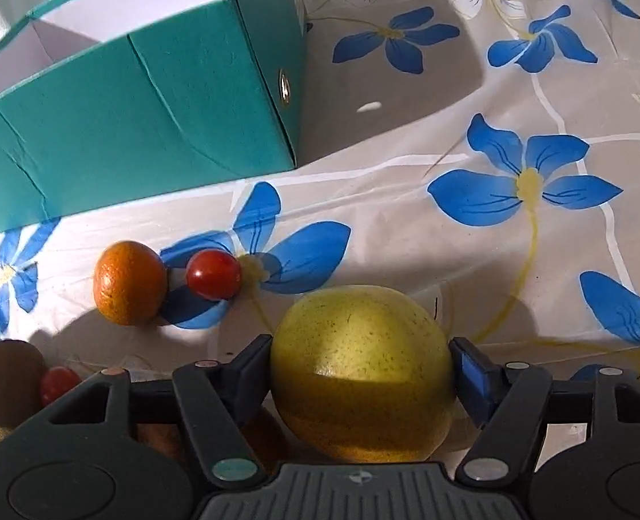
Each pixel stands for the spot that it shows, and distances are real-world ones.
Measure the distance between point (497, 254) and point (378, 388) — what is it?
11.1 centimetres

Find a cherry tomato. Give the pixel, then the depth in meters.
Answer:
(213, 274), 0.194 meters

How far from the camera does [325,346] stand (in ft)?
0.366

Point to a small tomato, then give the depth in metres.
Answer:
(60, 382), 0.180 metres

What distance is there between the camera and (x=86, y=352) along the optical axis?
0.209 m

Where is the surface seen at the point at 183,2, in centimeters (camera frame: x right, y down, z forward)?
(-13.1, -23.4, 32.7)

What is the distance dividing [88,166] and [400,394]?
22.5 centimetres

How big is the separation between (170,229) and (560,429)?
22.0 centimetres

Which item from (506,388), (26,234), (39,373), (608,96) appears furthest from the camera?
(26,234)

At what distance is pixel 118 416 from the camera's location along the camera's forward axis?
71mm

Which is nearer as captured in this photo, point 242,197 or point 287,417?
point 287,417

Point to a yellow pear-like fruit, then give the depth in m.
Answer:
(364, 373), 0.106 m

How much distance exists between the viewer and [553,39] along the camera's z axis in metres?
0.246

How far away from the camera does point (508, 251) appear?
0.186 m

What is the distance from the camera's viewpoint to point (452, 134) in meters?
0.230

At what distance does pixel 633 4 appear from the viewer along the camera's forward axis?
0.283 m

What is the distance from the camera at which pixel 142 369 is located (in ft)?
0.644

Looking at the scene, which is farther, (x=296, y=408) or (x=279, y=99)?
(x=279, y=99)

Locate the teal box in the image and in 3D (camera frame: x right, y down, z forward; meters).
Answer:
(126, 116), at (-0.103, -0.074, 0.200)

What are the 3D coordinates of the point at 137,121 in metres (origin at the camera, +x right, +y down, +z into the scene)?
(-0.098, -0.072, 0.203)

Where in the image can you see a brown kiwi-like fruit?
(12, 373)

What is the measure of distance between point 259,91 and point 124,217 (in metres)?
0.127
